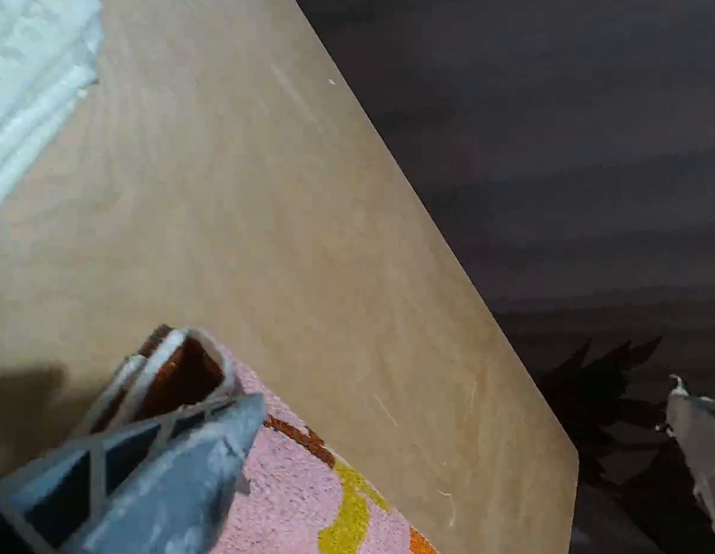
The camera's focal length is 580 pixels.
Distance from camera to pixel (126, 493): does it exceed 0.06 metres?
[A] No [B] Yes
B
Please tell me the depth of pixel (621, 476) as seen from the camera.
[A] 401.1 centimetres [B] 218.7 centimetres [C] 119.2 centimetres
C
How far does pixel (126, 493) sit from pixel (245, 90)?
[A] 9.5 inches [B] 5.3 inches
A
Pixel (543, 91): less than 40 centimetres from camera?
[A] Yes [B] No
B
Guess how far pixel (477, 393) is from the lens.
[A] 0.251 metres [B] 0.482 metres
B
